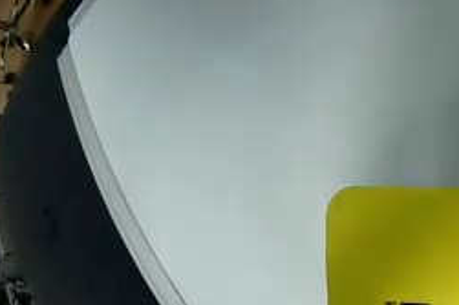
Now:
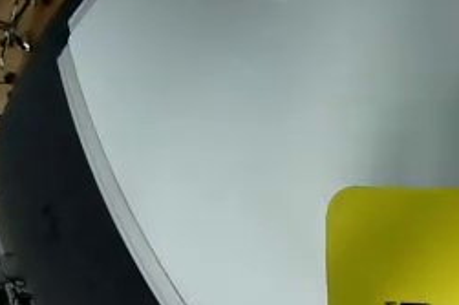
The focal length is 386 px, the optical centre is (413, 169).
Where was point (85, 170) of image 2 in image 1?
[84, 171]
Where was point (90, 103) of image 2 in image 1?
[90, 103]
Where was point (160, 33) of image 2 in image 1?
[160, 34]
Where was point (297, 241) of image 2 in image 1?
[297, 242]
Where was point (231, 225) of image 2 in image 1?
[231, 225]
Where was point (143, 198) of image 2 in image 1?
[143, 198]
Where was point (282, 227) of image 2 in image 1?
[282, 227]
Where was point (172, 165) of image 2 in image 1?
[172, 165]
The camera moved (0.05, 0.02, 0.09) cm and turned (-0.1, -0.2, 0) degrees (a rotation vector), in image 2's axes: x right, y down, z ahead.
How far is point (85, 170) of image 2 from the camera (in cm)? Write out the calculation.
Same point in image 1: (84, 171)
Lens distortion: too large to triangulate
Depth: about 18.2 cm
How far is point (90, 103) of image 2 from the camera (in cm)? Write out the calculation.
Same point in image 1: (90, 103)
Lens distortion: too large to triangulate
Depth: about 18.4 cm
